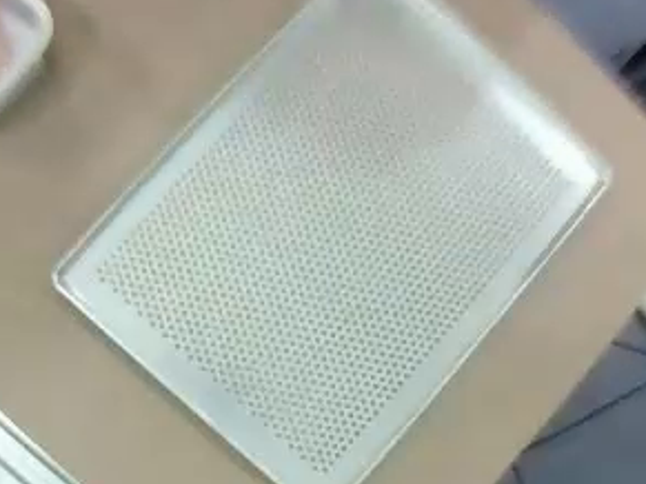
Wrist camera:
Is the perforated metal tray at x=336, y=223 more than 900 mm from where the picture was taken? no
Is the spot at pixel x=431, y=160 more than 300 mm from where the picture was taken? yes
Is the spot at pixel x=522, y=158 more than 1000 mm from where the picture was taken? no
Is the spot at pixel x=69, y=63 more than 400 mm from where the picture was taken? yes
Is the spot at pixel x=236, y=265 more than 300 mm from where the picture was taken? yes
Is the spot at pixel x=356, y=196 more than 990 mm from where the picture was taken? no
Estimate the camera's range to the spot at pixel x=598, y=303. Answer in a sentence. The camera is separated from the spot at pixel x=598, y=303 by 707 mm.
